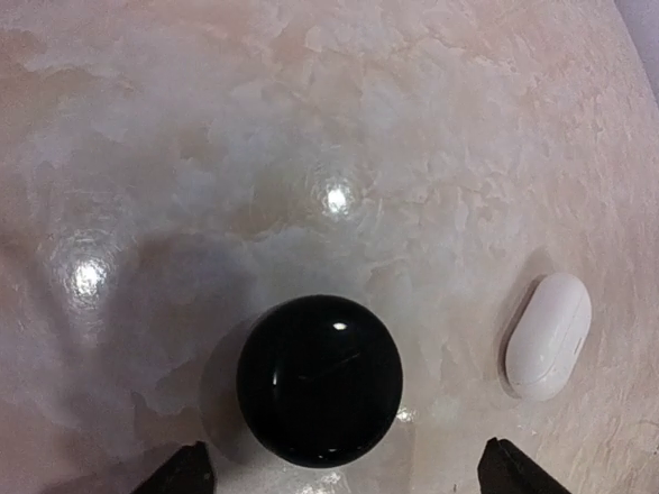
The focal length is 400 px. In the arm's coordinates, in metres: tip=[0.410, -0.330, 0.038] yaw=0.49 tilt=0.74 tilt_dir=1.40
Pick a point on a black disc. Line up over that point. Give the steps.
Black disc: pixel (320, 365)
Going straight down, the gripper lands at: (334, 459)
Offset right in the picture: about -0.004 m
Offset up in the picture: about 0.027 m
Picture right, in the arm's axes = (cos(yaw), sin(yaw)) = (cos(0.49), sin(0.49)) = (0.882, 0.471)
Picture up, in the arm's axes = (-sin(yaw), cos(yaw)) = (-0.471, 0.882)
Move = offset right * picture right + offset up * picture up = -0.004 * (0.882, 0.471) + 0.027 * (-0.471, 0.882) = (-0.016, 0.022) m
Goal = tip + move = (0.410, -0.330) + (-0.016, 0.022) = (0.394, -0.308) m
Length of the move = sqrt((-0.016)^2 + 0.022^2) = 0.027 m
Lined up before the move (within 0.02 m)? 0.027 >= 0.02, so no
